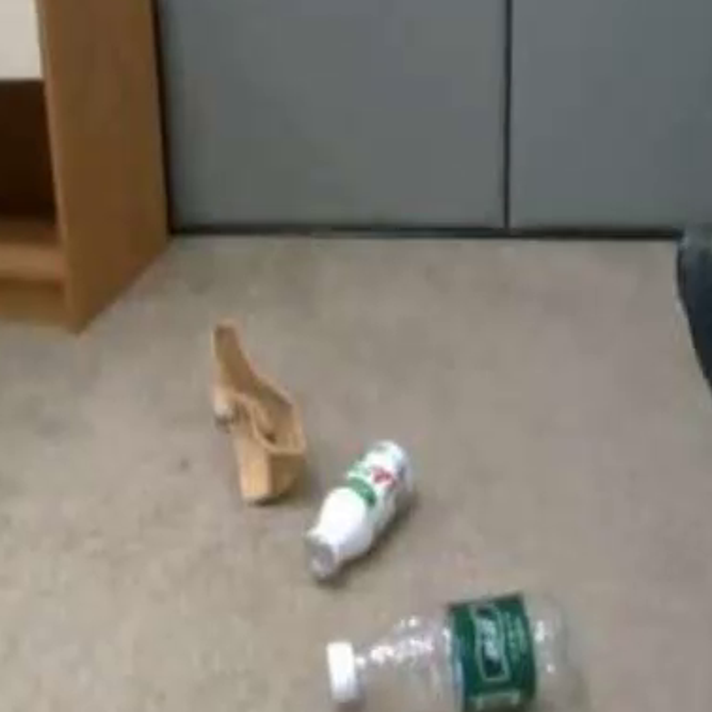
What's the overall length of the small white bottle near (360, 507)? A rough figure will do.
13 cm
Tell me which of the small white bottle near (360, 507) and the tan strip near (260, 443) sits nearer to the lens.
the small white bottle
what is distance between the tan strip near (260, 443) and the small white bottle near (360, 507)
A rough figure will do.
15 cm
